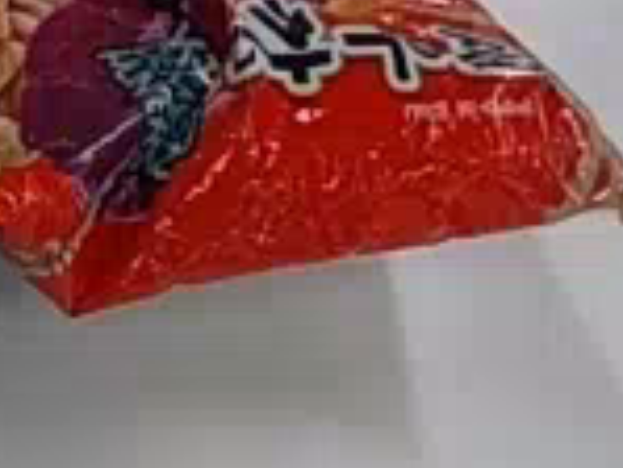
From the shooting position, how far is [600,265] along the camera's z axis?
34.0cm

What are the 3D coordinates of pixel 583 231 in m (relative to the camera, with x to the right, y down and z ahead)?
(0.100, -0.001, 0.348)

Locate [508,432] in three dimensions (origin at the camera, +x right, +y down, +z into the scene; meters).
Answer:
(0.056, 0.058, 0.273)

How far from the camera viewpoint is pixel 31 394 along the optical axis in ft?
0.717

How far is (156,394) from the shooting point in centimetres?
23.2

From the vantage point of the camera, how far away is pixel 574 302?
0.322m

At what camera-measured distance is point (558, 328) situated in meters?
0.309

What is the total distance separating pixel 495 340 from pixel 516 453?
3.8 cm

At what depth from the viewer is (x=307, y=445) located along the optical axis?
24.1 cm

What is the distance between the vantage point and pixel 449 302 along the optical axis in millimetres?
295

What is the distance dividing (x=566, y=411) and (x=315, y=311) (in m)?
0.085

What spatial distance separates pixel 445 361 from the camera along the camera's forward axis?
0.279 m

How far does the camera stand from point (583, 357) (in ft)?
1.005

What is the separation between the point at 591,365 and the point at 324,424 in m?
0.105

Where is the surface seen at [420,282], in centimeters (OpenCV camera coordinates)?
(3.4, 1.5, 29.5)
